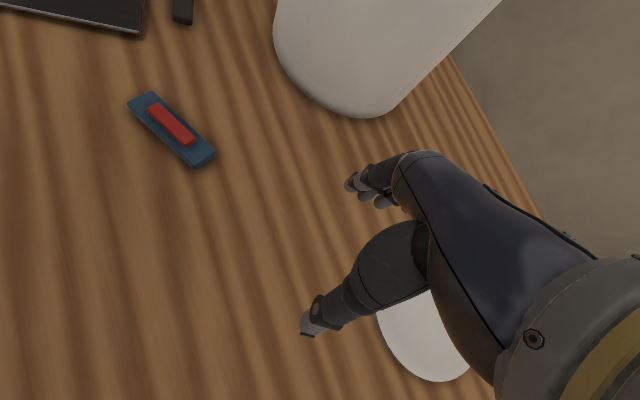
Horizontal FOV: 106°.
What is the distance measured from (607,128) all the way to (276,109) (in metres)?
2.357

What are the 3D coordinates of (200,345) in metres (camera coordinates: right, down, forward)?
(-0.160, 0.195, 0.327)

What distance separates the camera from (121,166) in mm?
358

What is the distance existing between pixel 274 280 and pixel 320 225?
125mm

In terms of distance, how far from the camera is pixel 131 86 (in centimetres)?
39.9

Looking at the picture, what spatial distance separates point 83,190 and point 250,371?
337 mm

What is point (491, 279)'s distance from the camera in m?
0.065

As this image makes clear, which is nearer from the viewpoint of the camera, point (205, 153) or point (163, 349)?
point (163, 349)

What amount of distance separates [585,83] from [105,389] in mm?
2696

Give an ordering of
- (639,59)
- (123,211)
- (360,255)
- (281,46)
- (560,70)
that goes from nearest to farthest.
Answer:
(360,255) < (123,211) < (281,46) < (639,59) < (560,70)

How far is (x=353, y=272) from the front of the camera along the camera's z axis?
11.6 cm

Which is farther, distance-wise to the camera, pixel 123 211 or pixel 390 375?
pixel 390 375

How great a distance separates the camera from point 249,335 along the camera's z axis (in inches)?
13.86

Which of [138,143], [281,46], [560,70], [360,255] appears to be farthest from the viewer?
[560,70]

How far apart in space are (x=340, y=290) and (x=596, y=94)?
2.517m

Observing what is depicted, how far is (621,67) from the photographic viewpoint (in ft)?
5.028

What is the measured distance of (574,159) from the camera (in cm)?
182.9

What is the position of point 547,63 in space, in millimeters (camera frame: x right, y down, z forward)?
(1682, -1009, 1806)

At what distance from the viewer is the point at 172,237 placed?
13.94 inches

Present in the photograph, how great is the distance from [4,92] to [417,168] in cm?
54.0

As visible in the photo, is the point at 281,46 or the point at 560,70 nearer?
the point at 281,46

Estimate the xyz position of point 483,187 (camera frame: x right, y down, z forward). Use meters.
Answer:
(0.065, -0.005, 0.097)

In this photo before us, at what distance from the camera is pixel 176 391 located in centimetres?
30.4
